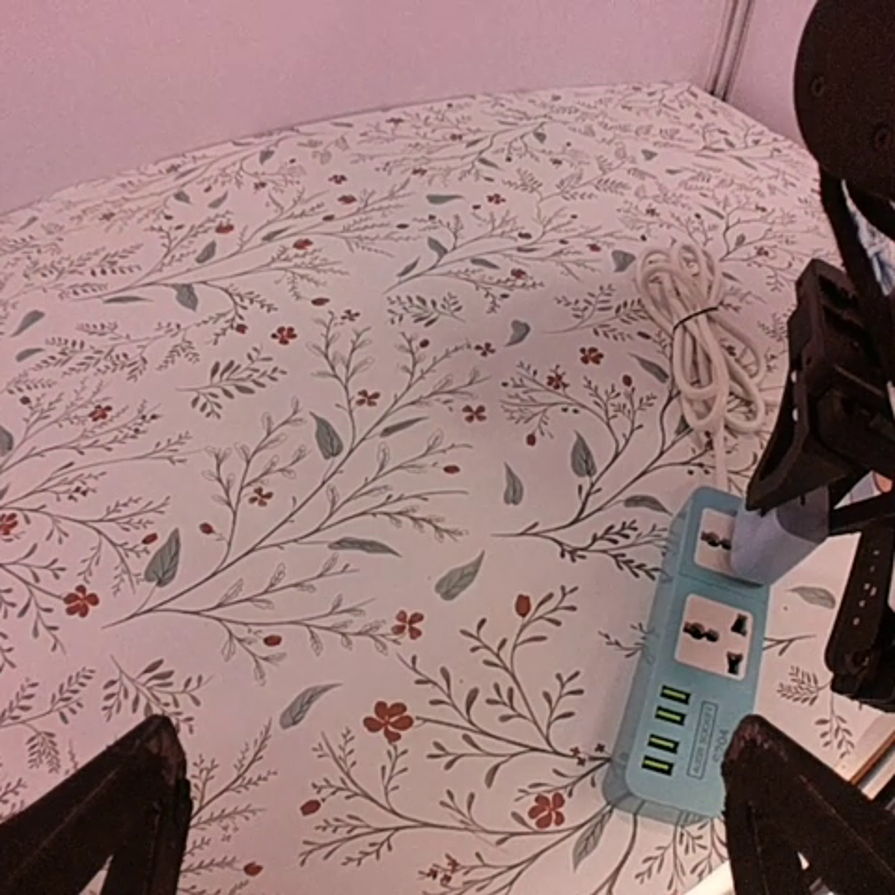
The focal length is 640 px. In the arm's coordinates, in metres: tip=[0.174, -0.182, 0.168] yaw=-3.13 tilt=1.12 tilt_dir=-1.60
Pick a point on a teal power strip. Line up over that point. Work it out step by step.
Teal power strip: pixel (692, 690)
Going straight down, the gripper lands at: (421, 831)
Error right in the image ~ 0.109 m
Error up in the image ~ 0.051 m
Image right, in the arm's axes = (cos(yaw), sin(yaw)) = (cos(-3.13), sin(-3.13)) = (-1.000, -0.012)
Image up, in the arm's axes = (-sin(yaw), cos(yaw)) = (0.012, -1.000)
Move = error right * image right + error up * image up = 0.109 * (-1.000, -0.012) + 0.051 * (0.012, -1.000) = (-0.108, -0.052) m
New position = tip + move = (0.174, -0.182) + (-0.108, -0.052) = (0.066, -0.234) m
Length of the move = sqrt((-0.108)**2 + (-0.052)**2) = 0.120 m
Lined up already (within 0.02 m)? 0.120 >= 0.02, so no
